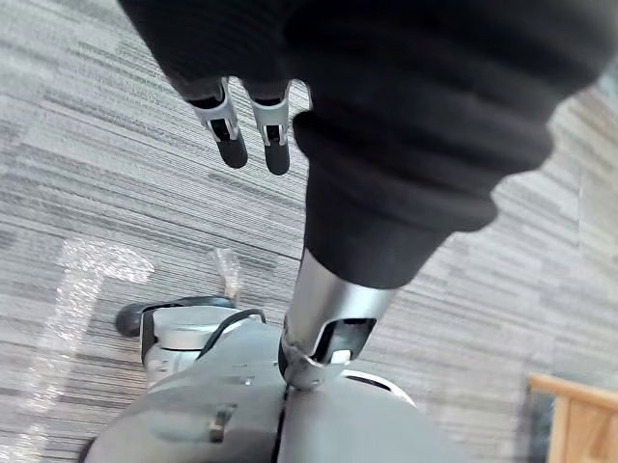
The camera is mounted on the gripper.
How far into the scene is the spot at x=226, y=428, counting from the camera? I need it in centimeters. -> 9.7 cm
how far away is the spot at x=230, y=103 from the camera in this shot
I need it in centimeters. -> 13.5 cm
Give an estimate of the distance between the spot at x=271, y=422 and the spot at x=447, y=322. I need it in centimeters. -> 78.9 cm
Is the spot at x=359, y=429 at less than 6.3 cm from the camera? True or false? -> False
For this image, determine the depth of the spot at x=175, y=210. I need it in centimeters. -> 56.4 cm
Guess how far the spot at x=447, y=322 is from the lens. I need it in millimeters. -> 778 mm
